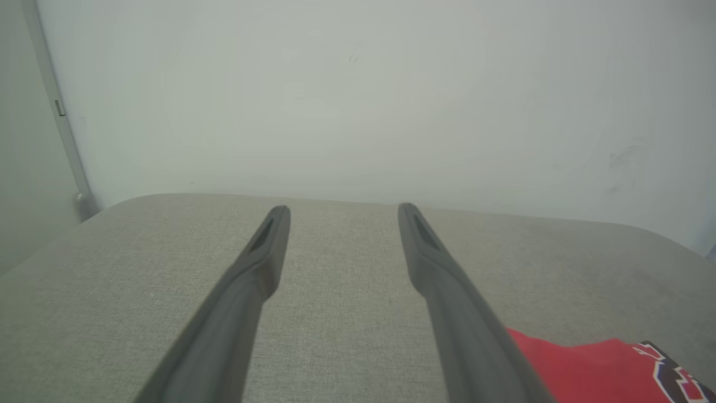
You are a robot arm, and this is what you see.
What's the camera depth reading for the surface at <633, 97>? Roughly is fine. 631 millimeters
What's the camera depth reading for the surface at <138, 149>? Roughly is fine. 647 millimeters
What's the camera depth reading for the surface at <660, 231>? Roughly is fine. 800 millimeters
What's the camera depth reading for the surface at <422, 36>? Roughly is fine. 567 millimeters
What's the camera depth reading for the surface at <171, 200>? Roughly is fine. 462 millimeters
